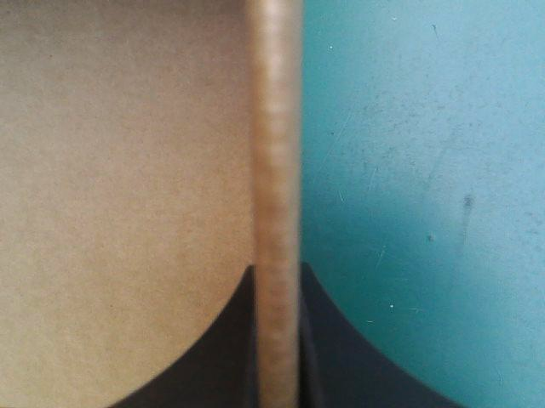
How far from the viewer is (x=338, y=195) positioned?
0.351m

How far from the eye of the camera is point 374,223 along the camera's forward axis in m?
0.336

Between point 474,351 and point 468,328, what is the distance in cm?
1.5

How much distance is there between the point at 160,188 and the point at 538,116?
279mm

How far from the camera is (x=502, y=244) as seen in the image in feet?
0.985

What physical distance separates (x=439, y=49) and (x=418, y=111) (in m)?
0.054

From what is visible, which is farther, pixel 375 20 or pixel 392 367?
pixel 375 20

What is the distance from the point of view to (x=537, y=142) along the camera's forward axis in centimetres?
30.4

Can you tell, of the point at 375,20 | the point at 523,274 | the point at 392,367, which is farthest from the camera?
the point at 375,20

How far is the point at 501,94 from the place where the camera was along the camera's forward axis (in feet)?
1.046

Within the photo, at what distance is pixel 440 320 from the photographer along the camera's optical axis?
0.307m

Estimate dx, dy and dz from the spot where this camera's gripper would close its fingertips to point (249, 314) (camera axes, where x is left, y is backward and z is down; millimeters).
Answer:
(6, 32, -4)

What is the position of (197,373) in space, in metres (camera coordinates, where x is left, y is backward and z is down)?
(0.012, -0.069, 0.031)

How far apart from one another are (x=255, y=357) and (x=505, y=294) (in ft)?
0.910

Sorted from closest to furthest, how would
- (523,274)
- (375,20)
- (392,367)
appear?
(392,367), (523,274), (375,20)

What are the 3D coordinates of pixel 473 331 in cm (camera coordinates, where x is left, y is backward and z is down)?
(-14.1, -29.8, 10.3)

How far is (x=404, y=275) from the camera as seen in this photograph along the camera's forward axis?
321 mm

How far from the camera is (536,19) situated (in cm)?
32.0

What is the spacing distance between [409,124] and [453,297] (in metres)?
0.136

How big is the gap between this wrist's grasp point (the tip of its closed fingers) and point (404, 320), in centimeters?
22.7

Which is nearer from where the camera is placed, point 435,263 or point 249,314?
point 249,314

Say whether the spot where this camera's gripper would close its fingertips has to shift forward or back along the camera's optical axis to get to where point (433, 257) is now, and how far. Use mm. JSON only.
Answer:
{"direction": "forward", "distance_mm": 193}

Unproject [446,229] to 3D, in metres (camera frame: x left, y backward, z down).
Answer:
(-0.131, -0.316, 0.034)

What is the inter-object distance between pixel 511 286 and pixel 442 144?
0.113 metres

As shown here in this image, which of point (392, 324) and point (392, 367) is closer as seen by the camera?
point (392, 367)

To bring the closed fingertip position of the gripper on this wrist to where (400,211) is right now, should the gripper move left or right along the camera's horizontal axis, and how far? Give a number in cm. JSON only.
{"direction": "right", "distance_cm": 10.0}

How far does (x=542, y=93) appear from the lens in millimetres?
309
